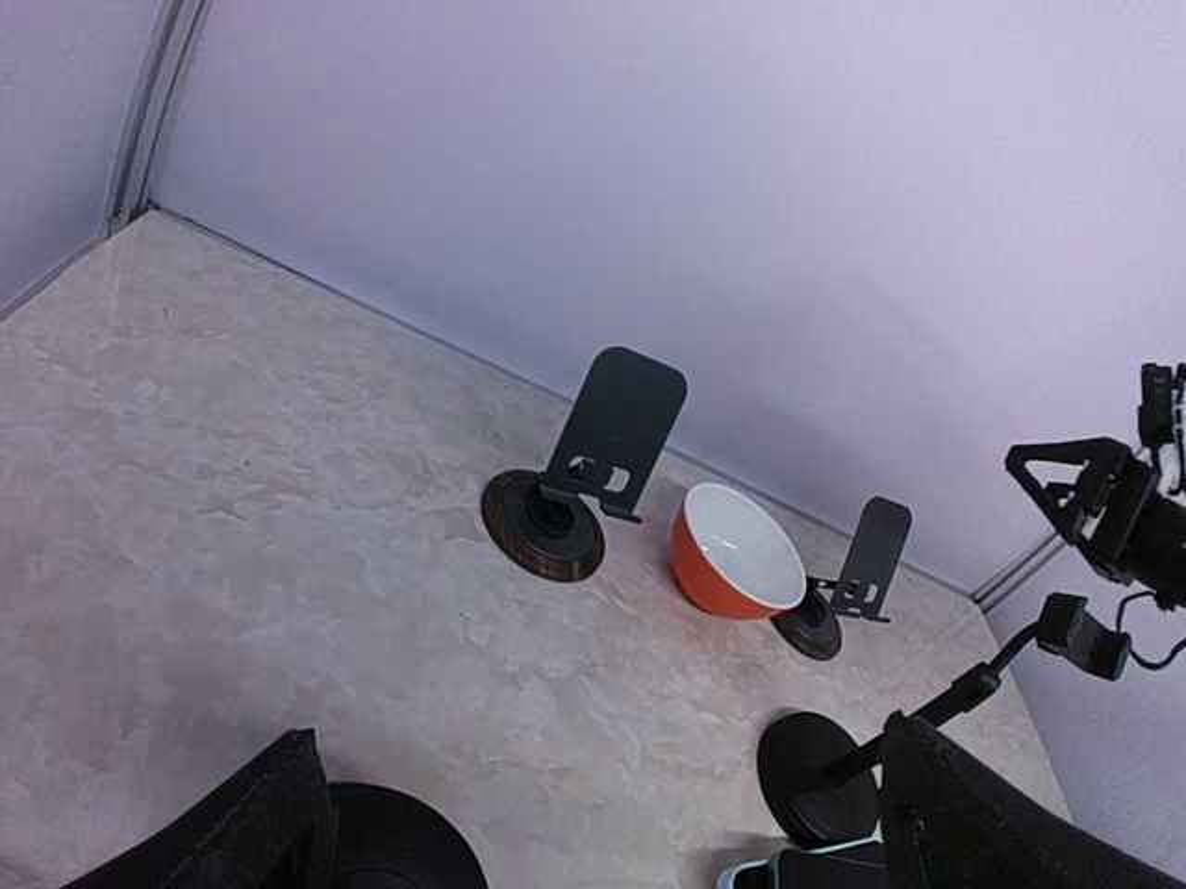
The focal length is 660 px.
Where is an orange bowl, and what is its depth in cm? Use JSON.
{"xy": [723, 584], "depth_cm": 42.0}
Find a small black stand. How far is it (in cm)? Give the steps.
Pixel: (538, 517)
Edge pixels: (515, 560), (676, 371)
Size in pixels = sqrt((676 - 515)^2 + (560 - 371)^2) = 248 px
Physical size ≈ 15.2 cm
Distance = focal length * physical size / size in pixels = 660 * 15.2 / 248 = 40.5 cm
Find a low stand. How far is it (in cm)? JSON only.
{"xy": [808, 625], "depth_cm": 50.7}
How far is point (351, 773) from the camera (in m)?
0.25
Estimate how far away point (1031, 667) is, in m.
0.77
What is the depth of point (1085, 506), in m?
0.31
